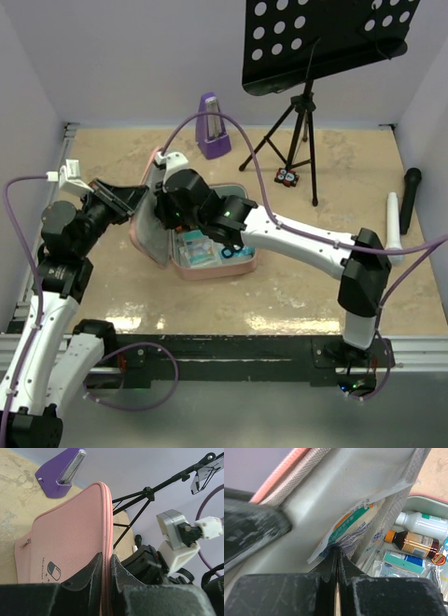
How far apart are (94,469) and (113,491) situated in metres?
0.19

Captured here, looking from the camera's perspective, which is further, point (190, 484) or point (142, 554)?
point (190, 484)

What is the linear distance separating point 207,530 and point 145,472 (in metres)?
0.72

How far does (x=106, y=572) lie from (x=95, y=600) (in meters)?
0.05

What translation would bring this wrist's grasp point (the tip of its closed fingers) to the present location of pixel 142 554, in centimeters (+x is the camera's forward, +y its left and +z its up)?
(2.4, -4.3, -0.2)

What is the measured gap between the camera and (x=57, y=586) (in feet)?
0.11

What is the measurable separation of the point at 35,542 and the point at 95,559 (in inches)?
6.30

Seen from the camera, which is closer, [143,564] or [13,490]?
[143,564]

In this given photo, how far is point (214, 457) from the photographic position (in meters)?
0.38

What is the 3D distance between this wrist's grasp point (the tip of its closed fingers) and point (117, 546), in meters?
0.61

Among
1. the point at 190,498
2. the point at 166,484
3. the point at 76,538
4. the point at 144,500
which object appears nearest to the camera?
the point at 76,538

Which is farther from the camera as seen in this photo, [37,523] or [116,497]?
[116,497]

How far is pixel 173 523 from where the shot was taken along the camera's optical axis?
0.14 metres

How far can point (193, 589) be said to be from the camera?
3.3 centimetres

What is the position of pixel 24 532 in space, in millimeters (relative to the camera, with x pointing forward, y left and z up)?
(382, 255, 1)

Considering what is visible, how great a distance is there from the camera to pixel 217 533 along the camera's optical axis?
134 mm

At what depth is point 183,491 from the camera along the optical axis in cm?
84.5

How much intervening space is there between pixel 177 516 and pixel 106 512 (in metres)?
0.08

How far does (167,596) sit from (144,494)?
1.752 ft

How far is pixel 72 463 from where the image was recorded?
17.69 inches

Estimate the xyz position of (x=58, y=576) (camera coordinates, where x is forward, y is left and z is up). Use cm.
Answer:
(17.5, 7.2, -5.6)

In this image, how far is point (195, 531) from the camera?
0.458ft

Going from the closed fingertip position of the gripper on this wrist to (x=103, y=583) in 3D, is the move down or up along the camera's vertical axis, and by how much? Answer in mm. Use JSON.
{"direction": "down", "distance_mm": 18}

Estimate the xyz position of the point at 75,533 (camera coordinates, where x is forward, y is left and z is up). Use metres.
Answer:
(0.175, 0.049, -0.001)

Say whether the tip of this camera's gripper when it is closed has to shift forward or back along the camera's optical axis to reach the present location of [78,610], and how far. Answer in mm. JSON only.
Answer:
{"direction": "back", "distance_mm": 97}

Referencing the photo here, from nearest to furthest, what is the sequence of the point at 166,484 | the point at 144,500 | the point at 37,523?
the point at 37,523
the point at 166,484
the point at 144,500

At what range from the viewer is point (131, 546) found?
0.89m
